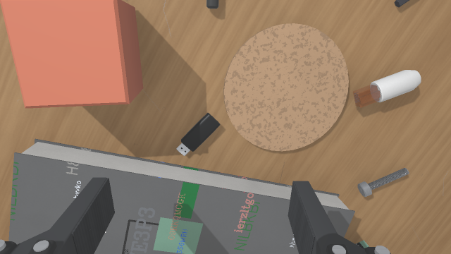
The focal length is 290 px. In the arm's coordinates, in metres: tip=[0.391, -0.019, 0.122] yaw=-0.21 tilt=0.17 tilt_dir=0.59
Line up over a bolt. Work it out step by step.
Bolt: pixel (380, 182)
Spot straight below the gripper: (197, 146)
Error right in the image ~ 0.148 m
Error up in the image ~ -0.032 m
Image right, in the arm's axes = (cos(yaw), sin(yaw)) = (cos(-0.21), sin(-0.21)) = (0.978, -0.208)
Image up, in the arm's axes = (-sin(yaw), cos(yaw)) = (0.208, 0.978)
Move = error right * image right + error up * image up = 0.148 * (0.978, -0.208) + (-0.032) * (0.208, 0.978) = (0.138, -0.062) m
New position = tip + move = (0.391, -0.019) + (0.138, -0.062) = (0.529, -0.081) m
Distance to move = sqrt(0.138**2 + (-0.062)**2) = 0.151 m
Lined up already (within 0.02 m)? 0.151 >= 0.02, so no
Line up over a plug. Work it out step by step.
Plug: pixel (198, 134)
Spot straight below the gripper: (197, 146)
Error right in the image ~ 0.001 m
Error up in the image ~ 0.011 m
Image right, in the arm's axes = (cos(yaw), sin(yaw)) = (cos(-0.21), sin(-0.21)) = (0.978, -0.208)
Image up, in the arm's axes = (-sin(yaw), cos(yaw)) = (0.208, 0.978)
Move = error right * image right + error up * image up = 0.001 * (0.978, -0.208) + 0.011 * (0.208, 0.978) = (0.003, 0.011) m
New position = tip + move = (0.391, -0.019) + (0.003, 0.011) = (0.394, -0.008) m
Distance to move = sqrt(0.003**2 + 0.011**2) = 0.011 m
Lined up already (within 0.02 m)? 0.011 < 0.02, so yes
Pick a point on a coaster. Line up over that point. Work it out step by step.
Coaster: pixel (285, 87)
Spot straight below the gripper: (197, 146)
Error right in the image ~ 0.062 m
Error up in the image ~ 0.045 m
Image right, in the arm's axes = (cos(yaw), sin(yaw)) = (cos(-0.21), sin(-0.21)) = (0.978, -0.208)
Image up, in the arm's axes = (-sin(yaw), cos(yaw)) = (0.208, 0.978)
Move = error right * image right + error up * image up = 0.062 * (0.978, -0.208) + 0.045 * (0.208, 0.978) = (0.070, 0.031) m
New position = tip + move = (0.391, -0.019) + (0.070, 0.031) = (0.461, 0.012) m
Distance to move = sqrt(0.070**2 + 0.031**2) = 0.077 m
Lined up already (within 0.02 m)? 0.077 >= 0.02, so no
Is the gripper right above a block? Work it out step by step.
Block: pixel (74, 51)
Spot straight below the gripper: (197, 146)
Error right in the image ~ -0.060 m
Error up in the image ~ 0.069 m
Image right, in the arm's axes = (cos(yaw), sin(yaw)) = (cos(-0.21), sin(-0.21)) = (0.978, -0.208)
Image up, in the arm's axes = (-sin(yaw), cos(yaw)) = (0.208, 0.978)
Move = error right * image right + error up * image up = -0.060 * (0.978, -0.208) + 0.069 * (0.208, 0.978) = (-0.044, 0.080) m
New position = tip + move = (0.391, -0.019) + (-0.044, 0.080) = (0.347, 0.061) m
Distance to move = sqrt((-0.044)**2 + 0.080**2) = 0.091 m
Lined up (within 0.02 m)? 0.091 >= 0.02, so no
